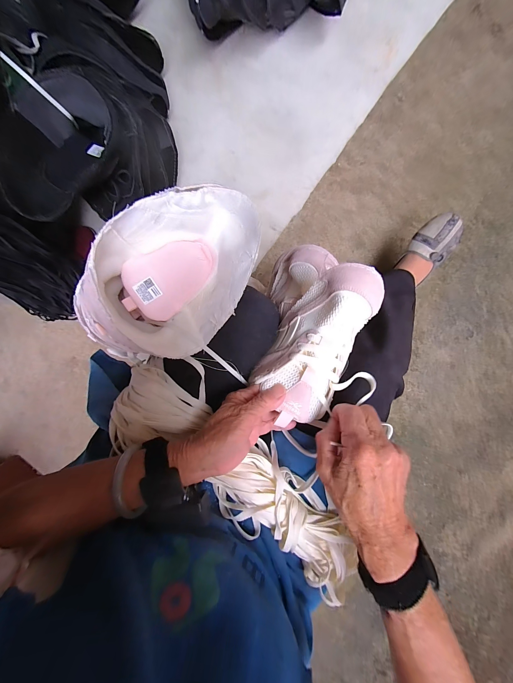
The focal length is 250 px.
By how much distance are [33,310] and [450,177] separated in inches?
44.43

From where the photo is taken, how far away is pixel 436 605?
208 mm

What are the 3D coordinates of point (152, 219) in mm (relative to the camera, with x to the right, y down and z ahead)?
(-112, -132, 270)

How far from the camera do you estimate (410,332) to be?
0.449 m

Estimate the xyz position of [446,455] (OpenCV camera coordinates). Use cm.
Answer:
(55.8, 33.5, 73.5)

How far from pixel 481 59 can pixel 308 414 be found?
3.410 feet

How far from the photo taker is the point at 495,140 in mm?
664

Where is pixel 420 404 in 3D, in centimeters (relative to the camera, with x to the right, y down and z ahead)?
(46.8, 18.0, 71.3)

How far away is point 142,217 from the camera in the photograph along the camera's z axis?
0.865 feet

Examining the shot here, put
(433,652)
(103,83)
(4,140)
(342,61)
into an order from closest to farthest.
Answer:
(433,652) < (4,140) < (103,83) < (342,61)

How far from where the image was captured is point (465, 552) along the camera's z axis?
2.569 feet

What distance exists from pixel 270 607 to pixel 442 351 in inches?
28.67

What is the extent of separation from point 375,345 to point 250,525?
0.281 meters

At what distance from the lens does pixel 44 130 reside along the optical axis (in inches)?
15.98

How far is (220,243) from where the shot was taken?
0.299 m

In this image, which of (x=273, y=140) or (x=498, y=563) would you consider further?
(x=498, y=563)

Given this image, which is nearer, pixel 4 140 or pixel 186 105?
pixel 4 140

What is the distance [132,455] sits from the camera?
249 mm

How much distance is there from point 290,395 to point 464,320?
69.9 cm

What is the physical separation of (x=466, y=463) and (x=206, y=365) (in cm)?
88.0

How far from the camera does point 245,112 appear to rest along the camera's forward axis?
2.027 feet

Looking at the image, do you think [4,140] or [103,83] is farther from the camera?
[103,83]

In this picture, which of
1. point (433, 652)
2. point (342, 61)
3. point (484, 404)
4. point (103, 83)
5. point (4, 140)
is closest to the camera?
point (433, 652)
